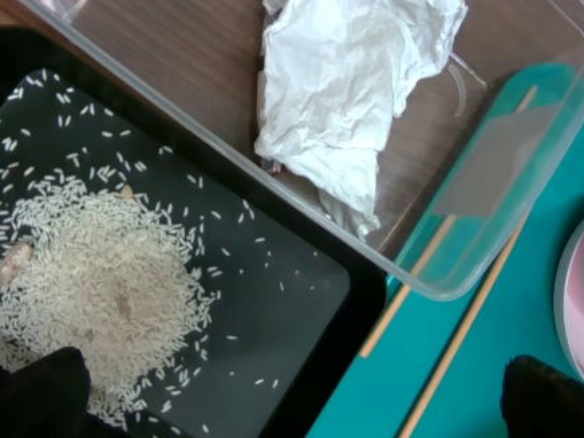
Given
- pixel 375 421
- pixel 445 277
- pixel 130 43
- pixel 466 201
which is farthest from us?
pixel 375 421

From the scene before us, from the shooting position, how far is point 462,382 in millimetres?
316

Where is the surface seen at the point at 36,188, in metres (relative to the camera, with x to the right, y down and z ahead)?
(-0.154, -0.019, 0.264)

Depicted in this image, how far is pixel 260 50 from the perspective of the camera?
0.29 meters

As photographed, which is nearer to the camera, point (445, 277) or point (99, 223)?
point (445, 277)

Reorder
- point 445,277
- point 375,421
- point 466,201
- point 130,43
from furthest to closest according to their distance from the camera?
point 375,421 → point 130,43 → point 466,201 → point 445,277

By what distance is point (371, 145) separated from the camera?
0.776 ft

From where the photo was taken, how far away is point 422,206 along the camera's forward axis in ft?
1.01

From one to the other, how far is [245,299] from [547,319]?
0.23 meters

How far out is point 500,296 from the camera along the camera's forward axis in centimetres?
32.1

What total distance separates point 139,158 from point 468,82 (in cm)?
23.8

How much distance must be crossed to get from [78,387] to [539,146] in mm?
242

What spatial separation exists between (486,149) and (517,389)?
0.740 ft

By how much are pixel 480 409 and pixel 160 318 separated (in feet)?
0.79

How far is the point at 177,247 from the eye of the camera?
0.28 metres

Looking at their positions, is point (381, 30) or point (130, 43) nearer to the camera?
point (381, 30)

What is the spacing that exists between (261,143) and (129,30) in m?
0.14

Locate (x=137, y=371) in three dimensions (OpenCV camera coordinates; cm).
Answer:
(-9.7, 9.6, 27.4)

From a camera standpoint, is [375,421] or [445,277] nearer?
[445,277]

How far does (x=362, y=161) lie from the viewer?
0.774 feet

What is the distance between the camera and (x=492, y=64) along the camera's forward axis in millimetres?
310

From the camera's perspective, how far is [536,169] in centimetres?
22.6

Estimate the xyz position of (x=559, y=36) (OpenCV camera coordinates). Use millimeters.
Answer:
(158, -108, 251)
